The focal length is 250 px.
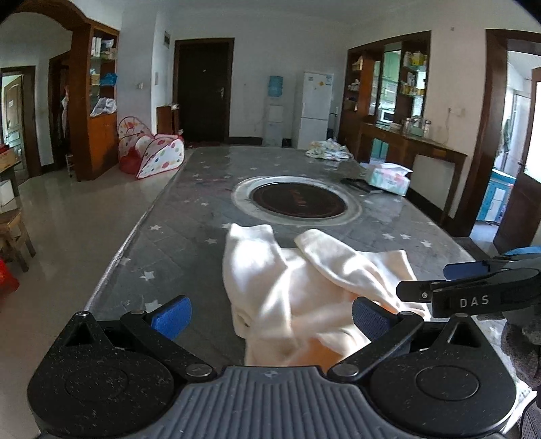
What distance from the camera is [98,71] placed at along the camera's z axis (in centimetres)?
226.6

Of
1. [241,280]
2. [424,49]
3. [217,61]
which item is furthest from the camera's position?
[217,61]

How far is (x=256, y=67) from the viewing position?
11.793ft

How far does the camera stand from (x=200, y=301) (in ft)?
0.97

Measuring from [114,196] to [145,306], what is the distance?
8.047 ft

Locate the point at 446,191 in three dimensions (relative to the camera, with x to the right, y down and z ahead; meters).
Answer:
(1.676, -0.439, 1.978)

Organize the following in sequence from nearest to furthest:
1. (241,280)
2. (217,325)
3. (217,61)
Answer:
(217,325) → (241,280) → (217,61)

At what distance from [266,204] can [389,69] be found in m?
4.07

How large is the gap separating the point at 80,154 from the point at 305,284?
3388mm

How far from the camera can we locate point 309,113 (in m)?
3.72

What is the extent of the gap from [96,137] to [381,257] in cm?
347.9

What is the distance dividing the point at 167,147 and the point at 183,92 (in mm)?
1909

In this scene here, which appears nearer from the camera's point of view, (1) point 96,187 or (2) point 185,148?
(1) point 96,187

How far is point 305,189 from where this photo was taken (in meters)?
0.67

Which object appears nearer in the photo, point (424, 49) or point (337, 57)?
point (424, 49)

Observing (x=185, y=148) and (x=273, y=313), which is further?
(x=185, y=148)

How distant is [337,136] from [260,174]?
4.00m

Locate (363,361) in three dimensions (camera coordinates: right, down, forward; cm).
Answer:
(2.6, 3.6, 6.3)

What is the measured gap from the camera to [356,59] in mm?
3411

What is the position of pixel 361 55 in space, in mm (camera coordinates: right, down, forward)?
(1488, -3069, 3227)

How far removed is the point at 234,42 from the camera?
3.30 metres

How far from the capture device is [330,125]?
4044mm

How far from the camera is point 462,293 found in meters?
0.13
